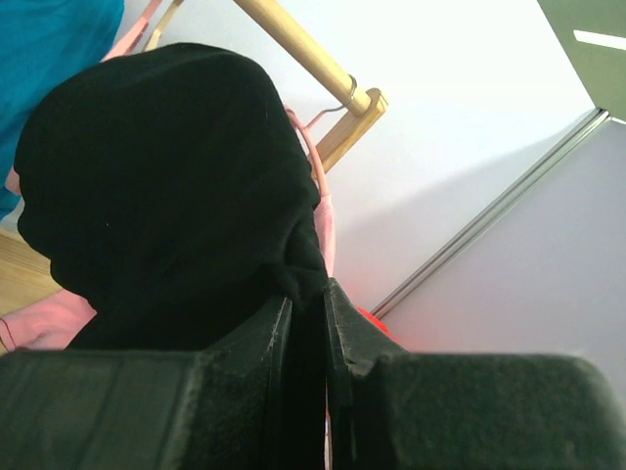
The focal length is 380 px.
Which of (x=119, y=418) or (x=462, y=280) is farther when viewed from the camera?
(x=462, y=280)

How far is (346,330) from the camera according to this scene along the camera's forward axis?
0.305 feet

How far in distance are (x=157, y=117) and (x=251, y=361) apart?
132 millimetres

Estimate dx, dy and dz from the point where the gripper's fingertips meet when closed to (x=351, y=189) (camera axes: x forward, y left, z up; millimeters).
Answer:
(693, -84, 132)

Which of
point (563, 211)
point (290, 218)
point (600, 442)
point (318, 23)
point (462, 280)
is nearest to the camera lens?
point (600, 442)

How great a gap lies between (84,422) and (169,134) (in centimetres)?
15.2

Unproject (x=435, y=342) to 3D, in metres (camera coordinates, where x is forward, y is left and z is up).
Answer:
(0.938, -0.298, -0.251)

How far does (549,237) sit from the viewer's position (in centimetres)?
84.8

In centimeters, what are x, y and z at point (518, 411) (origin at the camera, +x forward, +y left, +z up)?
(3.1, -1.7, -1.4)

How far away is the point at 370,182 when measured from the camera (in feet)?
2.765

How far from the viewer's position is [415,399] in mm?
32

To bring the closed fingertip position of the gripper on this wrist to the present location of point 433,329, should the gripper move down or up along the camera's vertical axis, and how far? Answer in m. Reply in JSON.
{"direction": "down", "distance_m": 0.205}

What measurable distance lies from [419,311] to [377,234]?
0.834 ft

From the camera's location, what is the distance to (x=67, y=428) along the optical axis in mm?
30

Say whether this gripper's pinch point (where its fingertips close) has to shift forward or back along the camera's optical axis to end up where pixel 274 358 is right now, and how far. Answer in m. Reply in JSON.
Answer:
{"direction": "back", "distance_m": 0.073}

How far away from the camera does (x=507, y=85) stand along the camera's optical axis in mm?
777

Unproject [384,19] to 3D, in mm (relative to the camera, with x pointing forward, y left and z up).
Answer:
(655, -121, 386)

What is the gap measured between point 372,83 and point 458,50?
0.176 meters

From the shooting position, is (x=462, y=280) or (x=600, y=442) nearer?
(x=600, y=442)

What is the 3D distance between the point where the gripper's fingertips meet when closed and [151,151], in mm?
89

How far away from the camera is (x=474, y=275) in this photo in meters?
0.942

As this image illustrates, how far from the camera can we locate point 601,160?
0.839 metres

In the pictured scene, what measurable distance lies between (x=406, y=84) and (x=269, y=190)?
67.4cm

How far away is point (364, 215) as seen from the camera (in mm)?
892

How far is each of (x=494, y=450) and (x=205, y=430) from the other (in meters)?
0.028

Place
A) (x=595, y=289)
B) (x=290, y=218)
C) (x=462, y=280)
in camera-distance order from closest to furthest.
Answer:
(x=290, y=218), (x=595, y=289), (x=462, y=280)

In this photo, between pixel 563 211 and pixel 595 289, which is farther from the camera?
pixel 563 211
